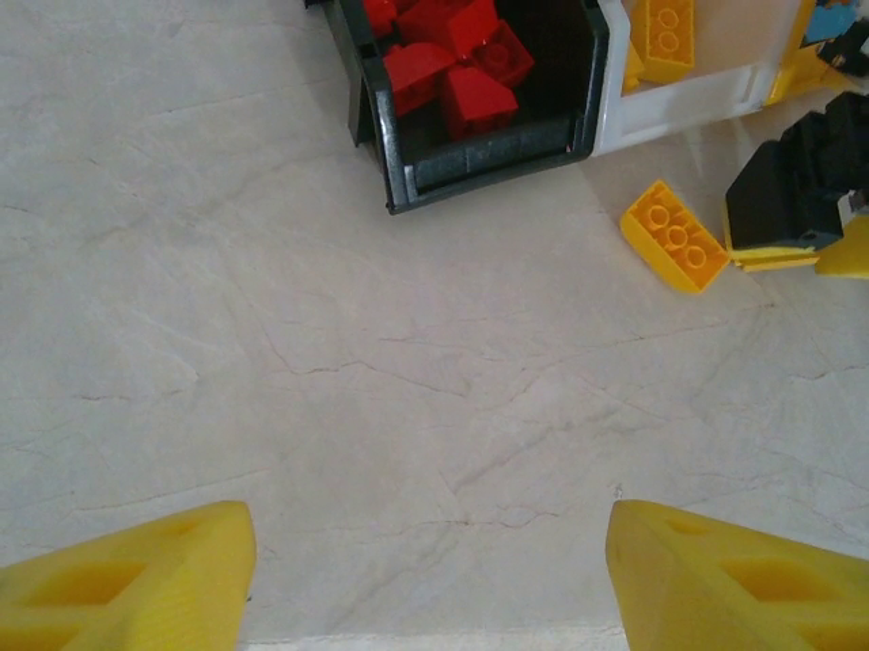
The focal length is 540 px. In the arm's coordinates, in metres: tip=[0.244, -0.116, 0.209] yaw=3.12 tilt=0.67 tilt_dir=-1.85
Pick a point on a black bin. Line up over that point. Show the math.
Black bin: pixel (475, 149)
Spot straight below the gripper: (354, 464)
Offset right in the image ~ 0.055 m
Offset up in the image ~ 0.157 m
Image right, in the arm's axes = (cos(yaw), sin(yaw)) = (cos(3.12), sin(3.12)) = (-1.000, 0.022)
Image up, in the arm's axes = (-sin(yaw), cos(yaw)) = (-0.022, -1.000)
Move = offset right * image right + offset up * image up = 0.055 * (-1.000, 0.022) + 0.157 * (-0.022, -1.000) = (-0.058, -0.156) m
New position = tip + move = (0.244, -0.116) + (-0.058, -0.156) = (0.186, -0.272) m
Length of the move = sqrt((-0.058)**2 + (-0.156)**2) = 0.166 m
Already lined up (within 0.02 m)? 0.166 >= 0.02, so no
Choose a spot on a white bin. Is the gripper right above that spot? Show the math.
White bin: pixel (685, 111)
Spot straight below the gripper: (354, 464)
Offset right in the image ~ 0.181 m
Offset up in the image ~ 0.196 m
Image right, in the arm's axes = (cos(yaw), sin(yaw)) = (cos(3.12), sin(3.12)) = (-1.000, 0.022)
Image up, in the arm's axes = (-sin(yaw), cos(yaw)) = (-0.022, -1.000)
Move = offset right * image right + offset up * image up = 0.181 * (-1.000, 0.022) + 0.196 * (-0.022, -1.000) = (-0.185, -0.192) m
New position = tip + move = (0.244, -0.116) + (-0.185, -0.192) = (0.059, -0.308) m
Length of the move = sqrt((-0.185)**2 + (-0.192)**2) = 0.267 m
Lined up (within 0.02 m)? 0.267 >= 0.02, so no
